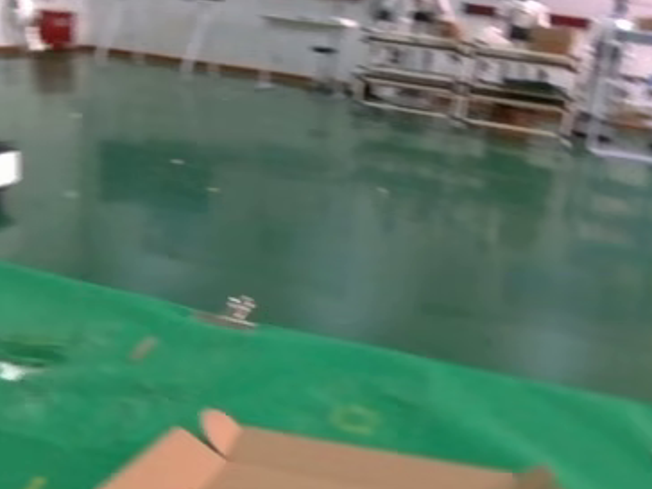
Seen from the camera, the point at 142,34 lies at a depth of 643.6cm.
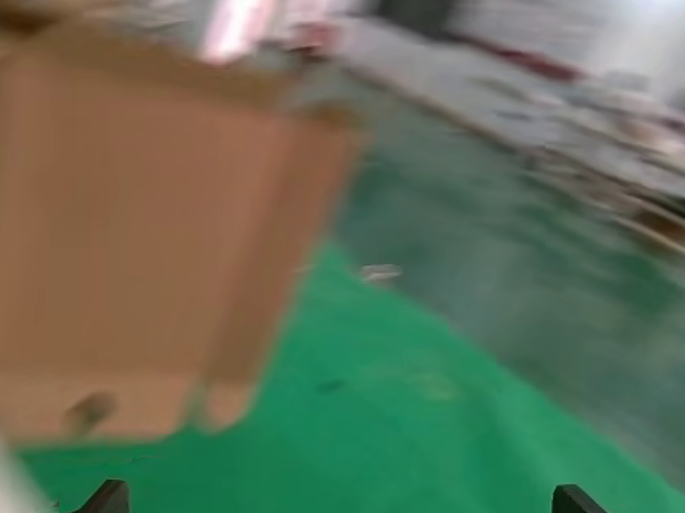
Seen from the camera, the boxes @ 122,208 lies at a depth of 38.9cm.
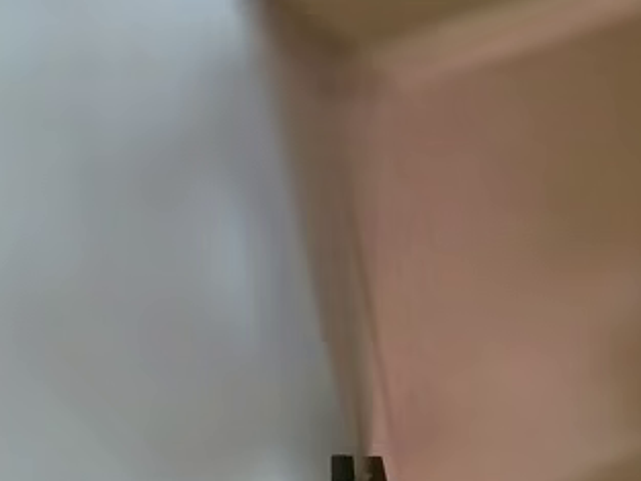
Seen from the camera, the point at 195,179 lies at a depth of 26.9cm.
